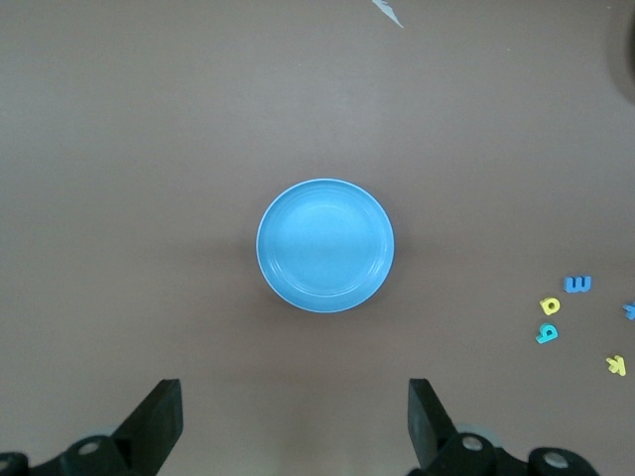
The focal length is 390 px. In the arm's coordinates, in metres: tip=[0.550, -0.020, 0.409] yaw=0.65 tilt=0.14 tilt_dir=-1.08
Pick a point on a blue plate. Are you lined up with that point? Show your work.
Blue plate: pixel (324, 242)
Where the gripper would land: (319, 221)
Offset right in the image ≈ 0.008 m
Offset up in the image ≈ -0.031 m
Image right, in the arm's axes = (cos(yaw), sin(yaw)) = (cos(0.65), sin(0.65)) = (0.796, 0.605)
Image up, in the arm's axes = (-sin(yaw), cos(yaw)) = (-0.605, 0.796)
Move = offset right × image right + offset up × image up = 0.008 × (0.796, 0.605) + (-0.031) × (-0.605, 0.796) = (0.025, -0.020) m
Target = tip + move = (0.550, -0.020) + (0.025, -0.020) = (0.575, -0.040) m
Length of the move = √(0.025² + (-0.020)²) = 0.032 m
Lined up (within 0.02 m)? 0.032 ≥ 0.02, so no
